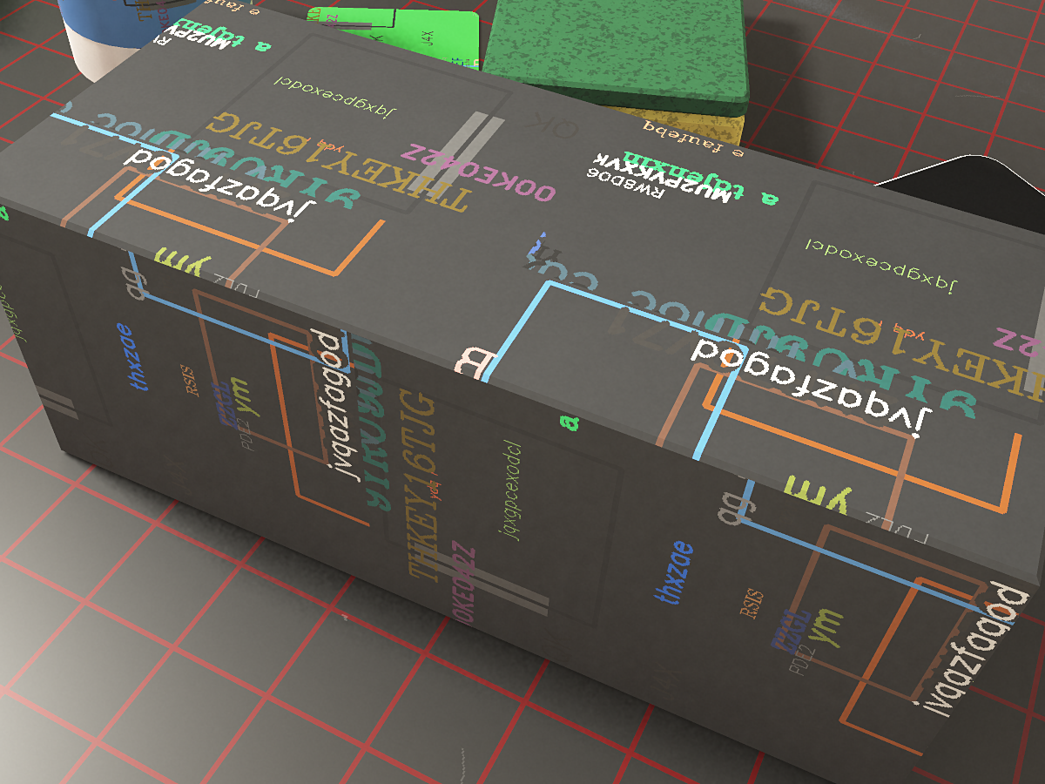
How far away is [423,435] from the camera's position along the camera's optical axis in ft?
0.57

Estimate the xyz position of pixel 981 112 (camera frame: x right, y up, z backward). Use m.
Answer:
(0.137, 0.083, -0.335)

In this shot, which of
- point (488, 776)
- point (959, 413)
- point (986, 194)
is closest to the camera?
point (959, 413)

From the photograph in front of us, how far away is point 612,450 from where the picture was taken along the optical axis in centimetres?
15.7

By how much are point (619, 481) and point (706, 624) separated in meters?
0.03

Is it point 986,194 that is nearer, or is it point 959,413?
point 959,413

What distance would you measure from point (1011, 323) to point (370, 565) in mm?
118

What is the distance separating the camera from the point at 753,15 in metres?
0.37

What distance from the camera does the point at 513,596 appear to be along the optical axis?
195 millimetres

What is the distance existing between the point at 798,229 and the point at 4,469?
16.3 centimetres

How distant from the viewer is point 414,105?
203mm

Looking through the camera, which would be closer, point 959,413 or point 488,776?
point 959,413

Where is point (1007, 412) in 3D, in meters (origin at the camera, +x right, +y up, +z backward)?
(0.068, -0.003, -0.158)

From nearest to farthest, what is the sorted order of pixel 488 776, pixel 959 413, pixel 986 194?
1. pixel 959 413
2. pixel 488 776
3. pixel 986 194

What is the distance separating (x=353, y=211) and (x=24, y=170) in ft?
0.18

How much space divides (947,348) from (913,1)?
0.26 meters

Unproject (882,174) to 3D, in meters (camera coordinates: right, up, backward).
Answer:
(0.100, 0.060, -0.311)

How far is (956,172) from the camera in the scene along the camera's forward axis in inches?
11.80

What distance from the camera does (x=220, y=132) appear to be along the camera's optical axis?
195 mm

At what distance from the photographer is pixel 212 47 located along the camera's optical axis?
0.700 ft

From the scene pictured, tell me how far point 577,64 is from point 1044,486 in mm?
173

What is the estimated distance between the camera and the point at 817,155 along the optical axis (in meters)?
0.32
